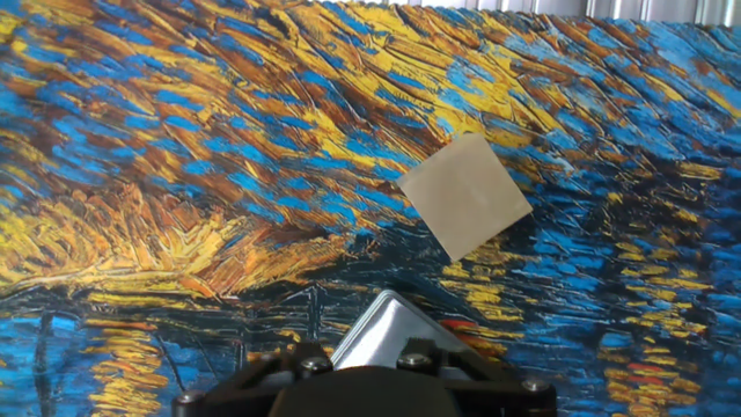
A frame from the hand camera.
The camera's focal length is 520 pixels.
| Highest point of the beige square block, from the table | 5.7 cm |
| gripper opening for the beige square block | 5.9 cm |
